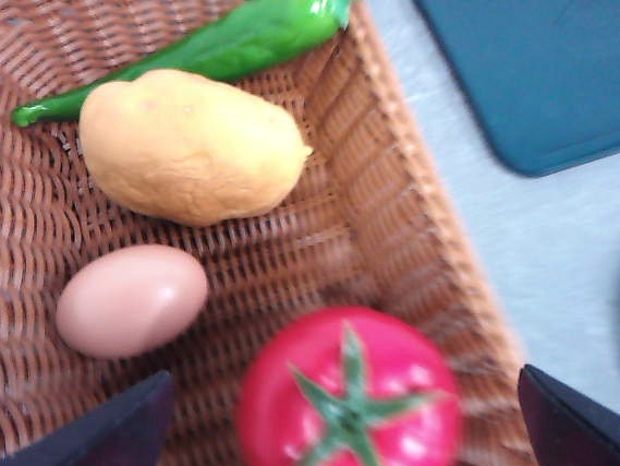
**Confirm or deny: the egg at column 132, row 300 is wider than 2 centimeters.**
yes

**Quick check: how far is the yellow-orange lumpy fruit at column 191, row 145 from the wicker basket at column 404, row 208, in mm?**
94 millimeters

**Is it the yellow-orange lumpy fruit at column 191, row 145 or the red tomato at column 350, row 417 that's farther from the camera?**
the yellow-orange lumpy fruit

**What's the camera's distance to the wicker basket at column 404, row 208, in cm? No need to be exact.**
22 centimeters

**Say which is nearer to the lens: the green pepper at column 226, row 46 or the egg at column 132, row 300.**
the egg

